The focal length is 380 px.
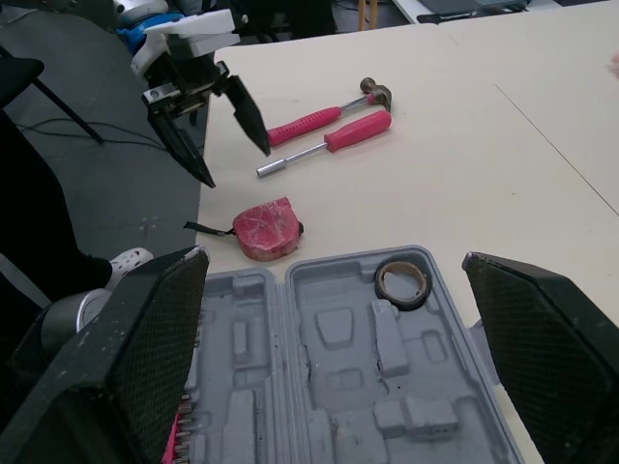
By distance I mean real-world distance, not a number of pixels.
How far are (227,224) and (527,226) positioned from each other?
0.278 m

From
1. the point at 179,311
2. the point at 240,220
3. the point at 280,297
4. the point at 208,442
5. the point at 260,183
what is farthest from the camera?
the point at 260,183

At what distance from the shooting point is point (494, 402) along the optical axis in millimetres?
220

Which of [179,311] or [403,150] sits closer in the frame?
[179,311]

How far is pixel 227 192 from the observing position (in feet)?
1.308

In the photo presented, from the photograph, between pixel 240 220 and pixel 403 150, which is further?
pixel 403 150

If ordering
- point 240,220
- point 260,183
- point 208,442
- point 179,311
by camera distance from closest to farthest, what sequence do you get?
1. point 179,311
2. point 208,442
3. point 240,220
4. point 260,183

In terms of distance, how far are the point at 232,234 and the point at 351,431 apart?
0.664 feet

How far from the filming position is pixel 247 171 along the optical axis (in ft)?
1.377

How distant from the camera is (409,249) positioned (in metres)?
0.305

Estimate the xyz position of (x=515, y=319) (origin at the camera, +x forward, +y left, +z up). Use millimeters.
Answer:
(78, -43, -18)

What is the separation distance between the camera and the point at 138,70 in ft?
0.942

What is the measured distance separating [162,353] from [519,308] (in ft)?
0.235

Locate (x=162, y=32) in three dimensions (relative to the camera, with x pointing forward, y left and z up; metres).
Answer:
(0.246, 0.097, 0.132)

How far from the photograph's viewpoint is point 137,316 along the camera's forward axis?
63mm

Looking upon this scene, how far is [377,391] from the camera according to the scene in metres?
0.243

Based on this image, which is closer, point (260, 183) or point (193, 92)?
point (193, 92)

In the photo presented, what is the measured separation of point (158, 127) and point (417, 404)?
0.278 meters

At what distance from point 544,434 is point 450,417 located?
0.557ft

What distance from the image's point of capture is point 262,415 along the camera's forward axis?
0.760ft

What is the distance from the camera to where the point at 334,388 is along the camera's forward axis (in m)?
0.248

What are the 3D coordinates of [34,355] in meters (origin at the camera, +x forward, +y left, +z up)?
(0.307, 0.227, -0.102)

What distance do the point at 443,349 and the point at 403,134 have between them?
266 millimetres
